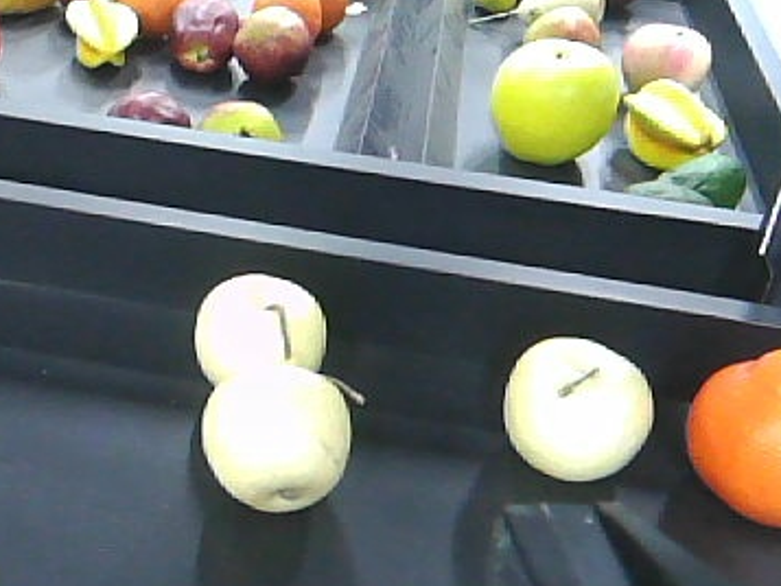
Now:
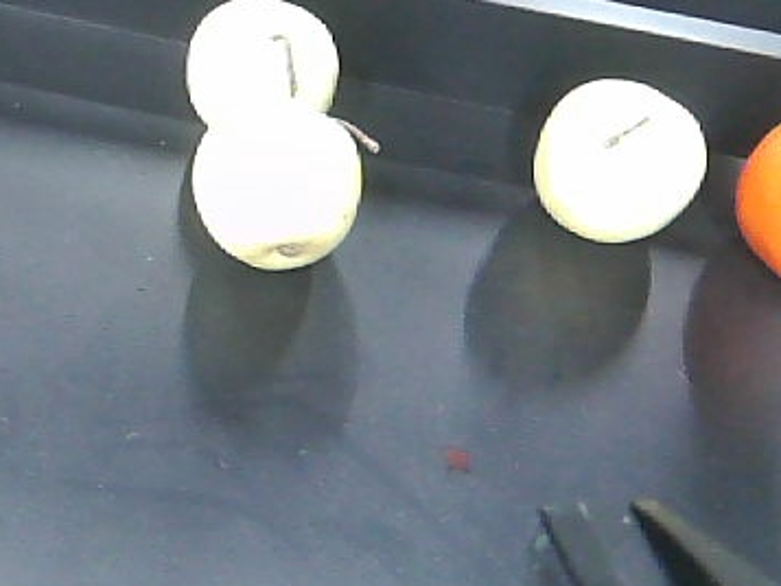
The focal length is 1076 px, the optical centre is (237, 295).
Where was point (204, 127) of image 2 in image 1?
[211, 386]
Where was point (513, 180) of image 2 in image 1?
[487, 427]
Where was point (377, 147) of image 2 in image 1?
[363, 400]
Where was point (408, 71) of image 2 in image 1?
[388, 333]
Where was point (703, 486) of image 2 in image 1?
out of view
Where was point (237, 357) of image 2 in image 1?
out of view
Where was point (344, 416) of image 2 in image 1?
out of view
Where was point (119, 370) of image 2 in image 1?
out of view
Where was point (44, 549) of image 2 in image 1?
out of view
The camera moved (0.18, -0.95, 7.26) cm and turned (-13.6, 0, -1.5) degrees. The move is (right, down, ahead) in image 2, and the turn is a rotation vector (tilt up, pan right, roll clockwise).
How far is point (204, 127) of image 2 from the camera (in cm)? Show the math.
Same point in image 1: (211, 386)
Lens distortion: small
With the camera's turn undone = (211, 386) rotated by (13.6, 0, 1.5) degrees = (212, 128)
Parallax in x = 212 - 204 = 8 px, too small to triangulate
Depth by eye ~ 62.1 cm
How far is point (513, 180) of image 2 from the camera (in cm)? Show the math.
Same point in image 1: (487, 427)
Lens distortion: small
With the camera's turn undone = (487, 427) rotated by (13.6, 0, 1.5) degrees = (486, 177)
Parallax in x = 486 - 513 = -27 px
Pixels from centre = 486 - 237 = 249 px
Depth = (focal length * move right - pixels from centre * move ahead) / parallax = (1076 * 0.18 - 249 * 7.26) / (-27) = (193.68 - 1807.74) / (-27) = -1614.06 / (-27) = 59.8 cm
